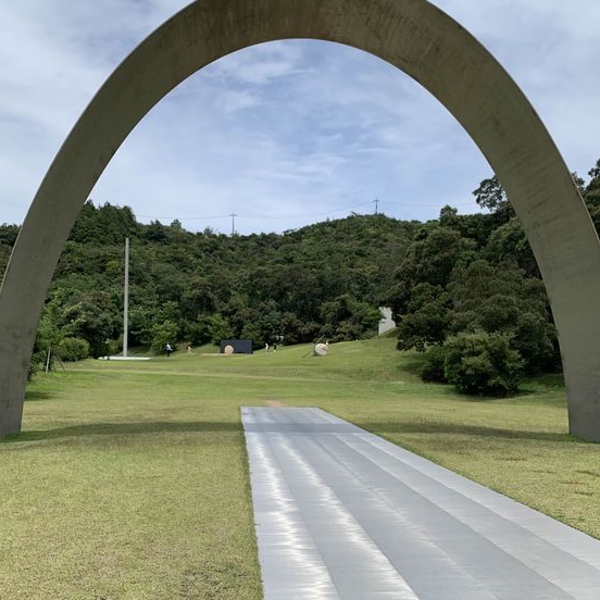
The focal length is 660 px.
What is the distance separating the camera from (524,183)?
10.7 metres

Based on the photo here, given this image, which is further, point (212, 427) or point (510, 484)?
point (212, 427)

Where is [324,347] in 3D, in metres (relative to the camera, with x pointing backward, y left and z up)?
(-48.29, -1.80, -3.47)

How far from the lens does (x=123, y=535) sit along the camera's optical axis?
15.8 feet

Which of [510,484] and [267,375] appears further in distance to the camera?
[267,375]

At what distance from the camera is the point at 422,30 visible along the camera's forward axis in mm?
10398

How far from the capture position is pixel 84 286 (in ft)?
208

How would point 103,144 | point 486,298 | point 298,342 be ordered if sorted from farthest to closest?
point 298,342
point 486,298
point 103,144

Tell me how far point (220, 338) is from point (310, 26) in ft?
178

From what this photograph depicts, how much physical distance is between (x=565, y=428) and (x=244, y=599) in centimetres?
1137

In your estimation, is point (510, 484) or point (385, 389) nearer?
point (510, 484)

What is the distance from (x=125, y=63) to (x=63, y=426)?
659cm

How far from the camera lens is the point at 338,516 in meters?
5.52

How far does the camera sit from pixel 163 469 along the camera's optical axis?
757cm

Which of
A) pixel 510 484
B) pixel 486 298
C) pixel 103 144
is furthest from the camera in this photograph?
pixel 486 298

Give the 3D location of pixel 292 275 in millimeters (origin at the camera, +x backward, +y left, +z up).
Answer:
(-67796, 728, 2524)

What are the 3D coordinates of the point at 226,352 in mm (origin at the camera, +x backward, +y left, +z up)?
(-57643, 6416, -4610)

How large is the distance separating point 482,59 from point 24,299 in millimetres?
7910

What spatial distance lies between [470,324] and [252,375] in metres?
11.5

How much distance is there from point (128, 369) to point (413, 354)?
57.4ft

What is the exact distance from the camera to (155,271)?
74.3m

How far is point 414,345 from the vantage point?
38.5 m

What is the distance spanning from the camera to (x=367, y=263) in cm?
7491
